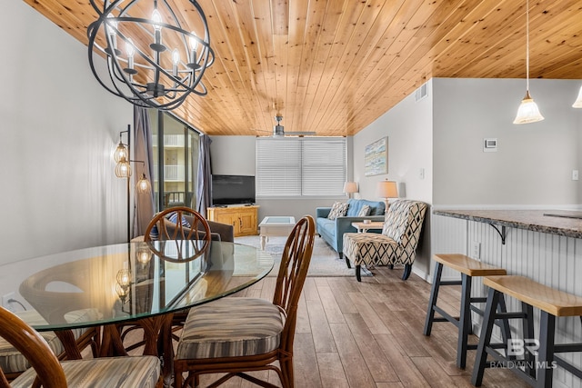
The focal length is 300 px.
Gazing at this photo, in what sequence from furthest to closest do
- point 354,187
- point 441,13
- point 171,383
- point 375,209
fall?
point 354,187
point 375,209
point 441,13
point 171,383

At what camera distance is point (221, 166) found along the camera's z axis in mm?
7285

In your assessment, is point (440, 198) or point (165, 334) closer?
point (165, 334)

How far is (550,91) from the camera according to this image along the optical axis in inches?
136

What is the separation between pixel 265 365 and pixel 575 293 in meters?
1.53

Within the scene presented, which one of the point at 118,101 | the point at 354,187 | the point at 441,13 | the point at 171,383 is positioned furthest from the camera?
the point at 354,187

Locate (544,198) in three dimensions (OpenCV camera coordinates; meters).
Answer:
(2.88, 0.05, 3.45)

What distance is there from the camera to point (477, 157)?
347 centimetres

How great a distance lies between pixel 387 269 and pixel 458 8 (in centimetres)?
309

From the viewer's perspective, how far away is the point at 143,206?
3.60 m

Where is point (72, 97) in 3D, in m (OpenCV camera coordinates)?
(-1.83, -0.80, 2.54)

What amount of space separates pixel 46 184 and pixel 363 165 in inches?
211

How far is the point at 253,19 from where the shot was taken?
2273 mm

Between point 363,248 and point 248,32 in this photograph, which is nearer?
point 248,32

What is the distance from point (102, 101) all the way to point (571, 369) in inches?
153

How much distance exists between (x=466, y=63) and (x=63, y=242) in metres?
4.01

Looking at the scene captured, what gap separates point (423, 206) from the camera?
3.59 meters

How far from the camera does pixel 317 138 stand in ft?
24.5

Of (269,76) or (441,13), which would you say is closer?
(441,13)

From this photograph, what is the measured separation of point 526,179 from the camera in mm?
3451

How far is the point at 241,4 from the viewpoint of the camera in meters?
2.09

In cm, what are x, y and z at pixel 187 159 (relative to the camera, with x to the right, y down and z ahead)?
(-207, -69, 608)

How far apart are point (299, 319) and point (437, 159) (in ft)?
7.70
